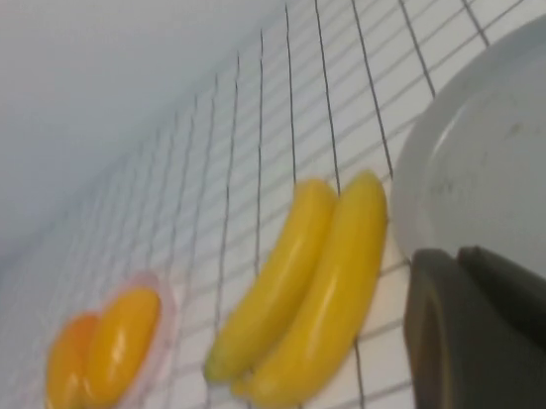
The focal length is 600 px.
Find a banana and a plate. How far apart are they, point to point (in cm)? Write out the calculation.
Banana: at (265, 312), depth ≈ 41.3 cm
Plate: at (470, 185), depth ≈ 37.6 cm
Gap across the image ≈ 15.2 cm
Depth gap = 41.3 − 37.6 = 3.7 cm
Total distance = √(gap across the image² + depth gap²) = √(15.2² + 3.7²) = 15.6 cm
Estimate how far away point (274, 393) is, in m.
0.376
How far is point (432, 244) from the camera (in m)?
0.371
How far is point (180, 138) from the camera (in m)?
0.831
